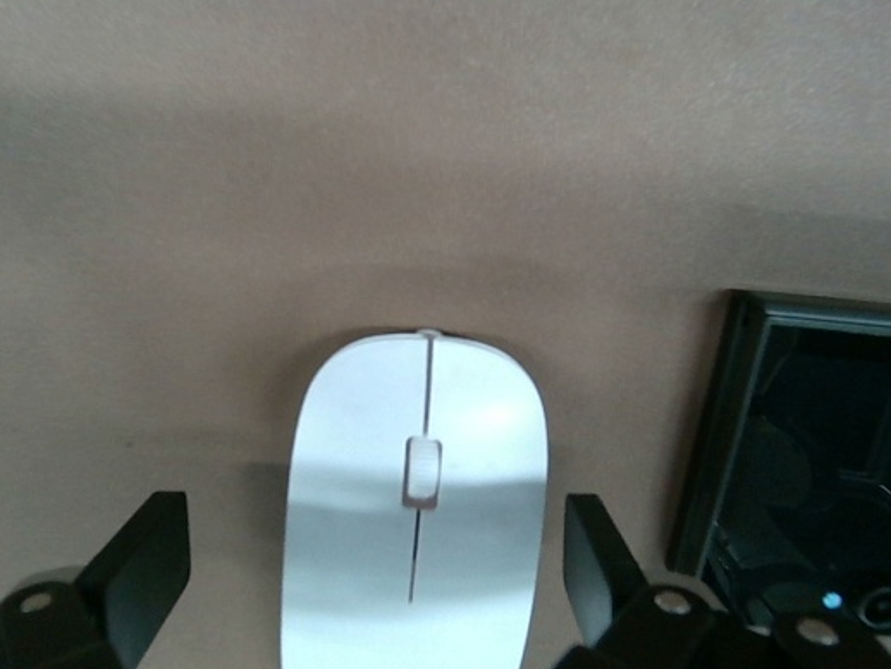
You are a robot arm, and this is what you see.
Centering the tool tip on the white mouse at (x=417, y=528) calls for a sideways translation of 10 mm right.
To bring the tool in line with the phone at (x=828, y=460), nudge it right.
